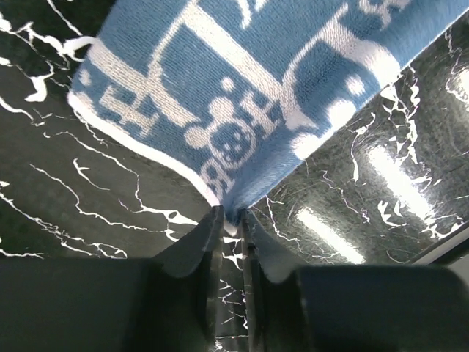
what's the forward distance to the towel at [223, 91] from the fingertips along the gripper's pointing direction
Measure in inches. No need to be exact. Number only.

2

